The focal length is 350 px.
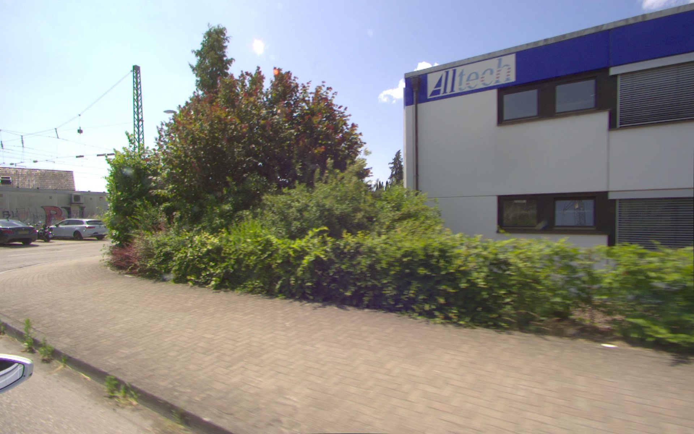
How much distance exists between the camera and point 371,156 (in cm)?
706

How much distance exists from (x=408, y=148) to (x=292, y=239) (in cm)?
619

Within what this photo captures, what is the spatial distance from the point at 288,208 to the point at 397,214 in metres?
2.36

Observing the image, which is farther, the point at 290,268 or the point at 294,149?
the point at 294,149

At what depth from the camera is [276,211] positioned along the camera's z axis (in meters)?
6.68

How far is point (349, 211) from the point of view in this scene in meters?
6.65

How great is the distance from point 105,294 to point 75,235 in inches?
882

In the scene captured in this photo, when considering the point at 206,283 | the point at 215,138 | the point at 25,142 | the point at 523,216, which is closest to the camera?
the point at 206,283

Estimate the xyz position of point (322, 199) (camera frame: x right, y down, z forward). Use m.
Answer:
(-0.45, -0.42, 6.41)

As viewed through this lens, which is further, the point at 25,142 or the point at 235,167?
the point at 25,142

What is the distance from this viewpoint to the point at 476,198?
10332 mm

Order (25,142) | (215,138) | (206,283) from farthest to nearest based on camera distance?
1. (25,142)
2. (215,138)
3. (206,283)

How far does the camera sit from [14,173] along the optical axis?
188 ft

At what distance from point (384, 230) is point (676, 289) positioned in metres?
4.27

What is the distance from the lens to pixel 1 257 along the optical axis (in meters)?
14.9

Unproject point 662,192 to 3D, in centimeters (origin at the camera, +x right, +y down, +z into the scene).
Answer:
(724, -68, 814)

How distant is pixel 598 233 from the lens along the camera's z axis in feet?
29.2

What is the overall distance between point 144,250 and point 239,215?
2313 millimetres

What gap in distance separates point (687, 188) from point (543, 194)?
2813 mm

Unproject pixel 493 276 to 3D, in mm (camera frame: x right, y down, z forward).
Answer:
(1795, 621, 4373)

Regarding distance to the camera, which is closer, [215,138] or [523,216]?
[215,138]

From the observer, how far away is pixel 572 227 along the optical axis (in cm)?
922

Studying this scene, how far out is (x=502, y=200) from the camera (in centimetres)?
1010
